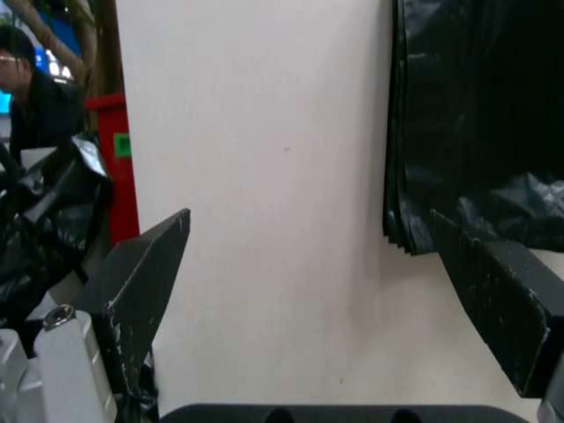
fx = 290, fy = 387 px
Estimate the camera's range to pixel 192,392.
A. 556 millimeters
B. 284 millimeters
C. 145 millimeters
A
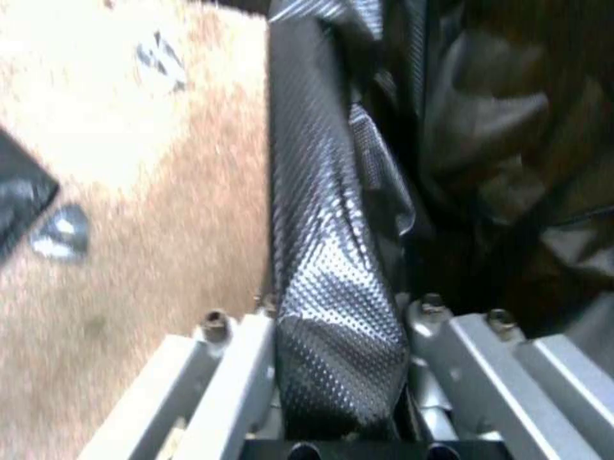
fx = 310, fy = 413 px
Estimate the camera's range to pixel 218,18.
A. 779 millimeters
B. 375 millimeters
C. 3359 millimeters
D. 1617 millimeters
B
